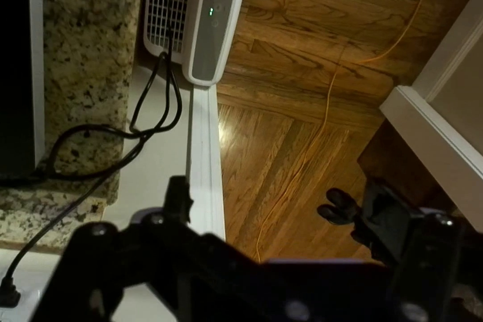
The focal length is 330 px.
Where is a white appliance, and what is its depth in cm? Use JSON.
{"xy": [203, 18], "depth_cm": 81.2}
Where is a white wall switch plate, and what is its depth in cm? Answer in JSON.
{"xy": [30, 281], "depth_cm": 43.2}
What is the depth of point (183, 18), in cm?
85.7
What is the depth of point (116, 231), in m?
0.11
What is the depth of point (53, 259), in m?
0.47
